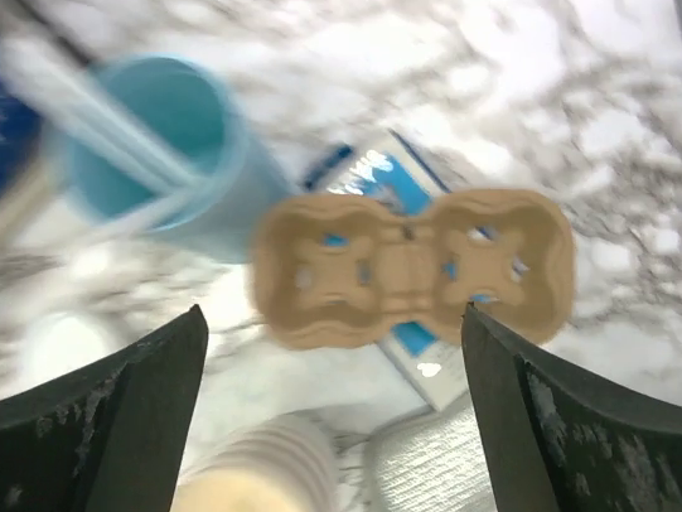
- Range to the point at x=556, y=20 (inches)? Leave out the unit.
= 16.9
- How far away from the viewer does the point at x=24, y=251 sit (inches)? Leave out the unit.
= 17.9
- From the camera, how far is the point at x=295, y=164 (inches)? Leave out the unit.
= 17.3
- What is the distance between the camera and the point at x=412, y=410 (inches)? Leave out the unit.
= 15.7
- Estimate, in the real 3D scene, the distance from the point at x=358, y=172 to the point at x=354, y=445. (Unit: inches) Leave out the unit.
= 8.7
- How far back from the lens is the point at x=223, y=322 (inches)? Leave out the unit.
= 16.8
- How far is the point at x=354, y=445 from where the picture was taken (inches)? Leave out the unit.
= 15.8
